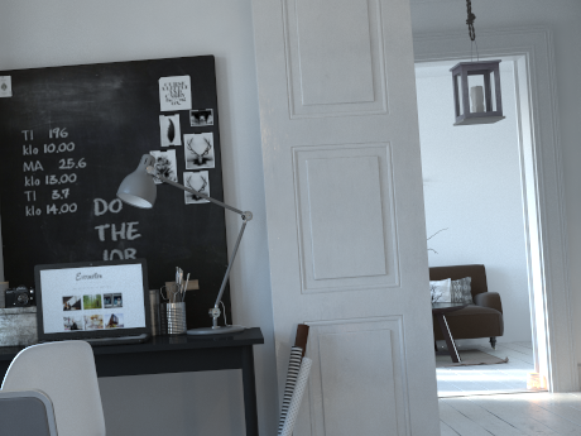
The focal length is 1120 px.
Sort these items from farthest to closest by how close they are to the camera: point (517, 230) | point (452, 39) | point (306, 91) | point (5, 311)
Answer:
point (517, 230), point (452, 39), point (306, 91), point (5, 311)

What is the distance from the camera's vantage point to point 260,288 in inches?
187

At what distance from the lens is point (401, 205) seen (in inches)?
185

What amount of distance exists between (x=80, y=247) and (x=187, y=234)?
46 cm

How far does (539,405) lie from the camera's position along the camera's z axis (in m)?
7.24

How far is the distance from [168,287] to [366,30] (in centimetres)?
134

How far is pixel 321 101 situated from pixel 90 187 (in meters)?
1.03

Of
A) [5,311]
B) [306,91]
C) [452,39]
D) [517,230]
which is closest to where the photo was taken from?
[5,311]

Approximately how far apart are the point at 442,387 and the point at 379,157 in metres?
4.07

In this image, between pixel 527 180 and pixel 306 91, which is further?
pixel 527 180

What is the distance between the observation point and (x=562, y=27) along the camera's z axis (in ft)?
26.1

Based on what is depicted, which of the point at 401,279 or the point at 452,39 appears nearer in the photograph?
the point at 401,279

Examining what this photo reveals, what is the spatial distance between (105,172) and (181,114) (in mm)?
402

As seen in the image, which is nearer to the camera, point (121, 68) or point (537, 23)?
point (121, 68)

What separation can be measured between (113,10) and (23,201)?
0.90 meters

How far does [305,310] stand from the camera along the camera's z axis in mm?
4597

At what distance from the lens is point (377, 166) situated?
4.69 metres

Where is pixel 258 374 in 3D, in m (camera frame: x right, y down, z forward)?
(-0.14, 0.66, 4.74)

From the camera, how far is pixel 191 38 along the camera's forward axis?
4776 mm

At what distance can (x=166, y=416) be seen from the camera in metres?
4.71

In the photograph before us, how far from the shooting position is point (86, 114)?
4.68 metres

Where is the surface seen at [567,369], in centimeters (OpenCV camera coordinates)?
(187, 103, 781)

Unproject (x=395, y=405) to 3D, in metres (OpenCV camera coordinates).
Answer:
(0.43, 0.77, 4.67)
